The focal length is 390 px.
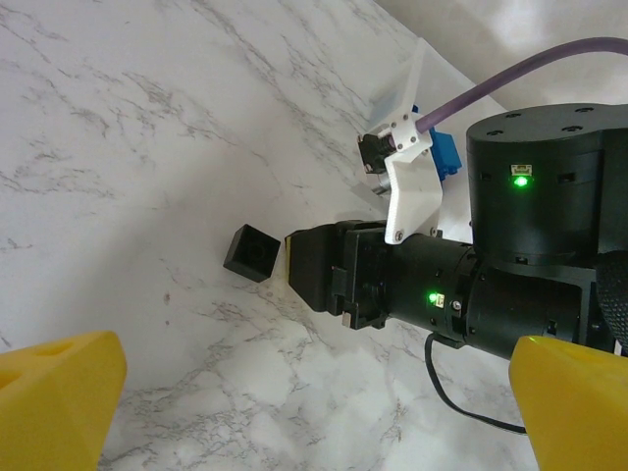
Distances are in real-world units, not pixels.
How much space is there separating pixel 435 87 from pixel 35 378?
598 mm

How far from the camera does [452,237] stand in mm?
408

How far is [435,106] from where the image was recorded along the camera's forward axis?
19.38 inches

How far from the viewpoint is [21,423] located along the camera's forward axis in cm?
6.5

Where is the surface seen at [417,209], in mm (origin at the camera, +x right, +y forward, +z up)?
(65, 239, 15)

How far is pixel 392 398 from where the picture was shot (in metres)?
0.337

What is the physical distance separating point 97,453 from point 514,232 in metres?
0.159

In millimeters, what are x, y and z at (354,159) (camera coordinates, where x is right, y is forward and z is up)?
(45, 413, 80)

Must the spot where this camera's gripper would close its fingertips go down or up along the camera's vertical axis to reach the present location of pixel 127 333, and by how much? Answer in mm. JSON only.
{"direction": "down", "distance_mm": 33}

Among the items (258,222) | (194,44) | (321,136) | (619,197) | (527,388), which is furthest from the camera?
(321,136)

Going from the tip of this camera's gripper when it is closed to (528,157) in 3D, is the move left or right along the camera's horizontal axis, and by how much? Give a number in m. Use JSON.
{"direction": "right", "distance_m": 0.080}

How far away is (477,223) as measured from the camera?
172 millimetres

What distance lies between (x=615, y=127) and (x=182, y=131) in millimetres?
278

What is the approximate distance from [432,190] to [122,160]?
0.708 ft

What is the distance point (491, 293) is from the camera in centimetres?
18.7

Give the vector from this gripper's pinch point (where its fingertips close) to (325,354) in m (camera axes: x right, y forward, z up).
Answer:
(0.009, 0.219, -0.069)

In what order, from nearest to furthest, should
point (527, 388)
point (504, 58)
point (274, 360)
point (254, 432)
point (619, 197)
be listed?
point (527, 388) < point (619, 197) < point (254, 432) < point (274, 360) < point (504, 58)

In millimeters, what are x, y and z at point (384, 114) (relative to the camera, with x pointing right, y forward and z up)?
(75, 403, 126)

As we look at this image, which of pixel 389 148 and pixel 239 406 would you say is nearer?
pixel 389 148

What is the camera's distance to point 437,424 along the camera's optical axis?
0.356m

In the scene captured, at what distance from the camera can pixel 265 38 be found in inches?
15.66

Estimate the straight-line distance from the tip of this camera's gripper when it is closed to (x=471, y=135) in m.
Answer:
0.117

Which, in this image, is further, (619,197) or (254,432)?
(254,432)

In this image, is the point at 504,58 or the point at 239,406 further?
the point at 504,58

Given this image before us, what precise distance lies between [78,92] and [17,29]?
0.178ft

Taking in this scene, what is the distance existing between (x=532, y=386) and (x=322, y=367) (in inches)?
9.38

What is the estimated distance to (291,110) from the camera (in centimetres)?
38.4
